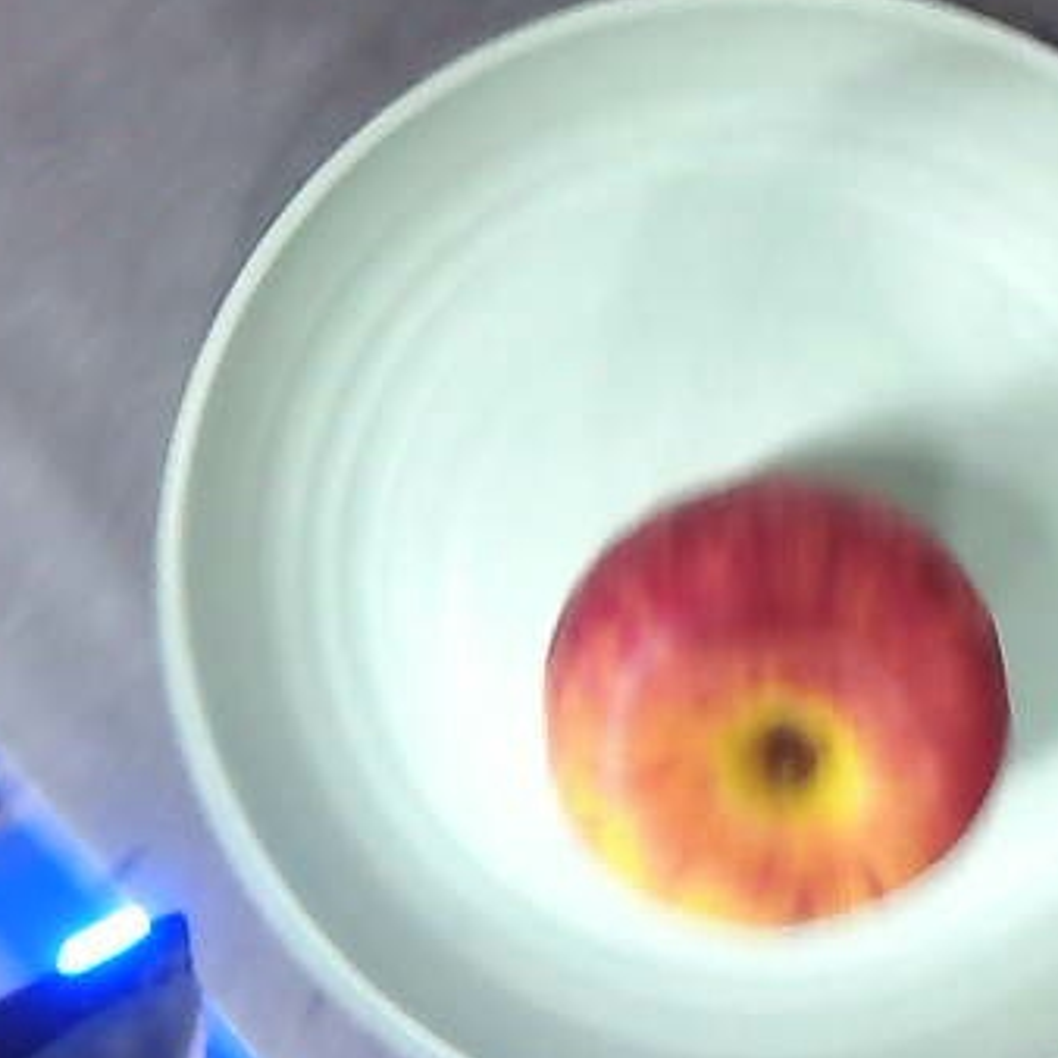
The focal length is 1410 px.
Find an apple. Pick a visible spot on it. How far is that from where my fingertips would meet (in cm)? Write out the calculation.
Where the fingertips would meet: at (680, 956), depth ≈ 13.4 cm
Apple: at (777, 718), depth ≈ 20.0 cm
Ahead = object depth - fingertip depth = 20.0 - 13.4 = 6.6 cm
Right of the fingertips ≈ 1.4 cm
Down from the fingertips ≈ -2.1 cm
Distance = √(ahead² + right² + down²) = √(6.6² + 1.4² + (-2.1)²) = 7.1 cm
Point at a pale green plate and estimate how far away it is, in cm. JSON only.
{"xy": [690, 236], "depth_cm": 24.3}
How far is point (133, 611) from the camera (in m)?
0.276
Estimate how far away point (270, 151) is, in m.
0.255
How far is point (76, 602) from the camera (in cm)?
27.6
